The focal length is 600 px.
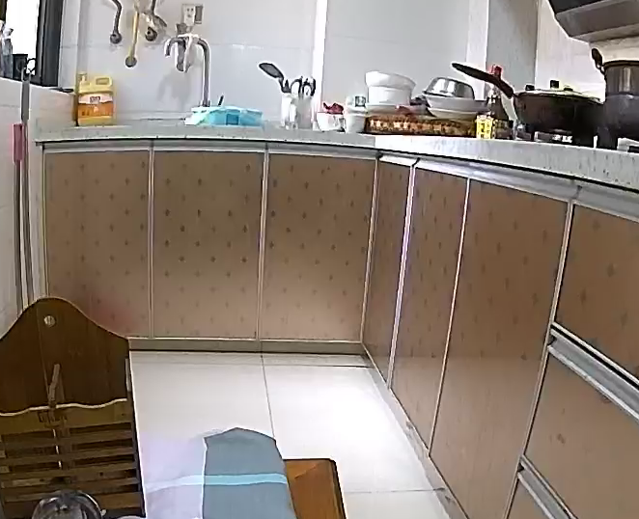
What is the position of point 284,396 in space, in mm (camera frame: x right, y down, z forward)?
(-114, 445, 1892)

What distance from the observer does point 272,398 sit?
186.8cm

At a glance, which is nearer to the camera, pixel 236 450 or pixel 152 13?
pixel 236 450

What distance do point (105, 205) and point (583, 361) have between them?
1.754 m

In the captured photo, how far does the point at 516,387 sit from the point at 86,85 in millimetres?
2247

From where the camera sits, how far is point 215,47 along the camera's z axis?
251.7 cm

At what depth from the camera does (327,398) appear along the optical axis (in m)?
1.893

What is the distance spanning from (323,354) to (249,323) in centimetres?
31.4

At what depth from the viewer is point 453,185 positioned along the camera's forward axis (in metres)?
1.440

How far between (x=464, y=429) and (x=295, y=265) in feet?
3.619

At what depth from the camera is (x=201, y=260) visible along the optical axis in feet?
7.128

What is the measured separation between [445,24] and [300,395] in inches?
63.09

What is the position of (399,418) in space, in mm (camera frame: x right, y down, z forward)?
(250, 488, 1790)

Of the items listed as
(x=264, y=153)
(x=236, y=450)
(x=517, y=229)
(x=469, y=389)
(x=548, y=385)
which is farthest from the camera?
(x=264, y=153)

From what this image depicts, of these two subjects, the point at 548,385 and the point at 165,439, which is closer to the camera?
the point at 165,439

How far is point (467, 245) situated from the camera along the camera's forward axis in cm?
132.7

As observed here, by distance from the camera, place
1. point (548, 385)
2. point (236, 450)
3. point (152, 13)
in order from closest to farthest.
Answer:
point (236, 450), point (548, 385), point (152, 13)

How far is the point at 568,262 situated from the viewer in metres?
0.909

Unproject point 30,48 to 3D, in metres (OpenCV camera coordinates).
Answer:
(-1.187, -0.947, 2.198)

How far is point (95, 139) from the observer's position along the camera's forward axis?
2032mm

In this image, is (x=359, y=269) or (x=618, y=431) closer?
(x=618, y=431)

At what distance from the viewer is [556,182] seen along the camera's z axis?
966 mm

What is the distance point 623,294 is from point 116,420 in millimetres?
668
